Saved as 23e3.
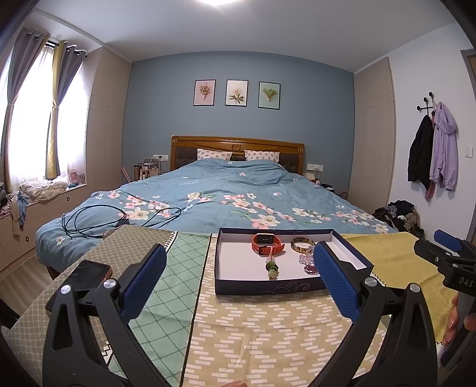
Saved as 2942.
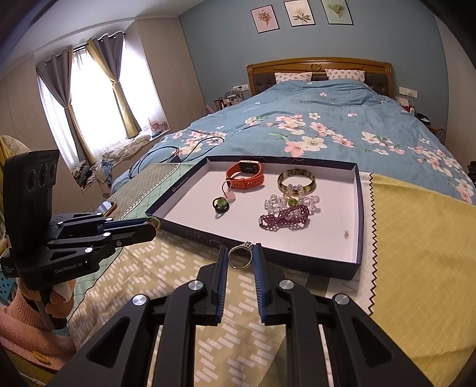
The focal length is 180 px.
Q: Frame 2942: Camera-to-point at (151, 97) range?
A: Maybe 6.6 feet.
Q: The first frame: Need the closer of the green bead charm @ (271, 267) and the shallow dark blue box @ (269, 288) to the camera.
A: The shallow dark blue box, I think.
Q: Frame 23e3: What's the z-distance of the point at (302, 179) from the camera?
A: Its depth is about 6.4 feet.
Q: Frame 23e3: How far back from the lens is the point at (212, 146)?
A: 7.7 feet or so.
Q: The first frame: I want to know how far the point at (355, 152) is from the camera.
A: Depth: 7.7 feet.
